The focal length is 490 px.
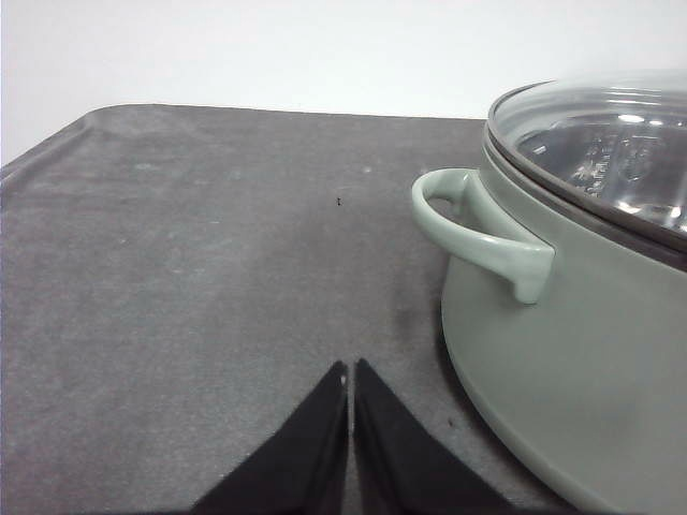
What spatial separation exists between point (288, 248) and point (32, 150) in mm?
367

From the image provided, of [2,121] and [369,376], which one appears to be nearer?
[369,376]

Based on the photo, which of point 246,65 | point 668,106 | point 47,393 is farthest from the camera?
point 246,65

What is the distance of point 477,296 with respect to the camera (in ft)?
0.731

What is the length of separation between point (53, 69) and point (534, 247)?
0.743 meters

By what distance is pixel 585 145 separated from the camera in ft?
0.997

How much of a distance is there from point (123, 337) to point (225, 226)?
0.147m

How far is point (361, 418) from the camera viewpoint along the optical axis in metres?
0.100

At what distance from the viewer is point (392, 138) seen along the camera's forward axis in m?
0.642

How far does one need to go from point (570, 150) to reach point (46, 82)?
707mm

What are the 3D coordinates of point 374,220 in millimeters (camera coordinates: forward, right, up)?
(448, 16, 34)

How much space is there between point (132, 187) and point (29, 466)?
0.313m

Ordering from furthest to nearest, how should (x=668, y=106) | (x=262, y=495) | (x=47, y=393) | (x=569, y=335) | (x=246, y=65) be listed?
(x=246, y=65)
(x=668, y=106)
(x=47, y=393)
(x=569, y=335)
(x=262, y=495)

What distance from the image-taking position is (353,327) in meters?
0.322

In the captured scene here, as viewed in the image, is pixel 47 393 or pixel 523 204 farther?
pixel 47 393

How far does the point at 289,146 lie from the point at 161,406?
40.3 cm

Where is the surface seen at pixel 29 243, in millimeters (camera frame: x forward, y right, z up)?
(391, -261, 11)

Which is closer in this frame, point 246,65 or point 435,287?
point 435,287

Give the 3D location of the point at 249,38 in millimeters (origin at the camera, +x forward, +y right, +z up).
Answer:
(665, -146, 297)

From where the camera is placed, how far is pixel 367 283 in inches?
14.33

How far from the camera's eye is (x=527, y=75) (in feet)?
2.307

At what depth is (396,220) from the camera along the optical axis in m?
0.450

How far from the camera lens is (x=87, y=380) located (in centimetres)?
27.6
